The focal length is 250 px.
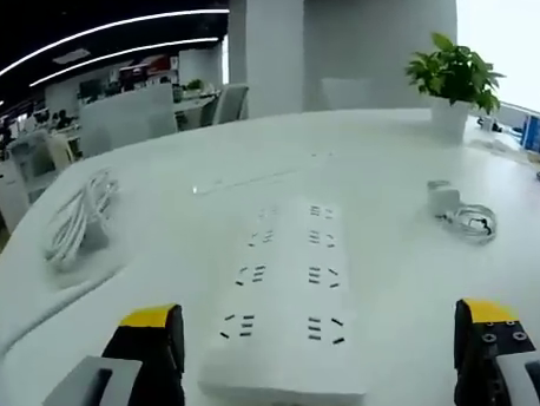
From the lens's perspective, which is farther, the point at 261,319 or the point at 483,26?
the point at 483,26

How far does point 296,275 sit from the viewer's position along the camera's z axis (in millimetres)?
171

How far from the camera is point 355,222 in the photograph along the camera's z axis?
0.27 metres

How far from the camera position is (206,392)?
111mm

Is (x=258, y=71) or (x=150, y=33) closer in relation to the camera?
(x=258, y=71)

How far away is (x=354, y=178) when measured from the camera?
1.252 ft

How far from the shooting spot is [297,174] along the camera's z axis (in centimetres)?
41.4

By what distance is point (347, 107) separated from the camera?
4.331 feet

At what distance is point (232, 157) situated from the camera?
1.725ft

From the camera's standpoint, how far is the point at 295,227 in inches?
8.82

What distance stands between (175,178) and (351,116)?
0.77m

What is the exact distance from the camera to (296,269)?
0.18m

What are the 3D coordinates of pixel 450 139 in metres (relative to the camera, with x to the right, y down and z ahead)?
(0.544, -0.190, 0.595)

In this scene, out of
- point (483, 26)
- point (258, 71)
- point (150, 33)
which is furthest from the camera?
point (150, 33)

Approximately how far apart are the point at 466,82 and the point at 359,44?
2.44 m

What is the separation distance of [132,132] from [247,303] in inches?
40.40

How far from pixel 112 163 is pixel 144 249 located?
48.7cm

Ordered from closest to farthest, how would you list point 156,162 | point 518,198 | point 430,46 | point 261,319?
point 261,319 → point 518,198 → point 156,162 → point 430,46

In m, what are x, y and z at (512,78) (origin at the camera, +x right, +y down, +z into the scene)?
(1.829, -0.968, 1.044)

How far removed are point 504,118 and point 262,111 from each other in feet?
7.88

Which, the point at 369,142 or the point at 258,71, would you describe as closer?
the point at 369,142

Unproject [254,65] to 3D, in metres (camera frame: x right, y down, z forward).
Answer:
(-0.220, -1.458, 2.393)

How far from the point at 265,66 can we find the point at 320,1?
157.4cm
